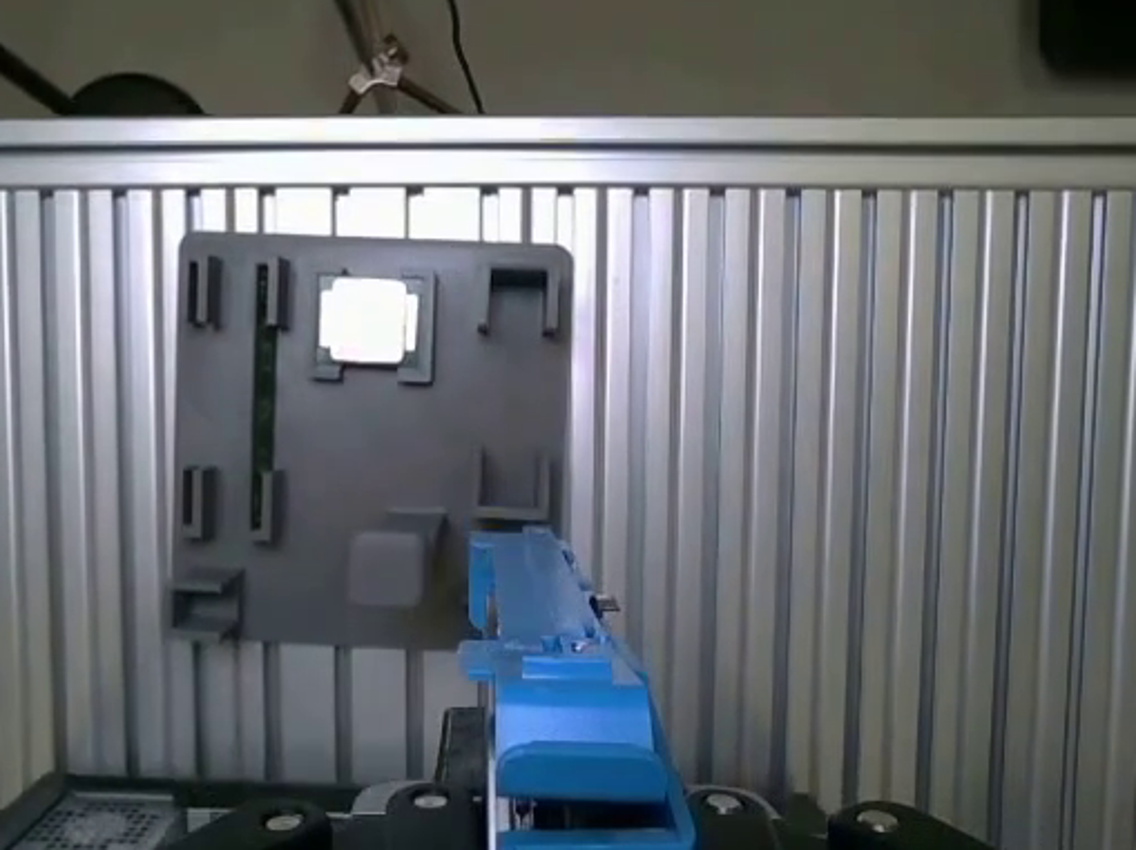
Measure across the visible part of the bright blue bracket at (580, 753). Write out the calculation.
True size: about 2.2 cm
Edge pixels: (493, 768), (664, 740)
Size in the image = sqrt((664 - 493)^2 + (768 - 740)^2) = 173 px
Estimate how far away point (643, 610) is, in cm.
47.2
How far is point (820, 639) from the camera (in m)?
0.471
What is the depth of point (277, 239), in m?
0.459
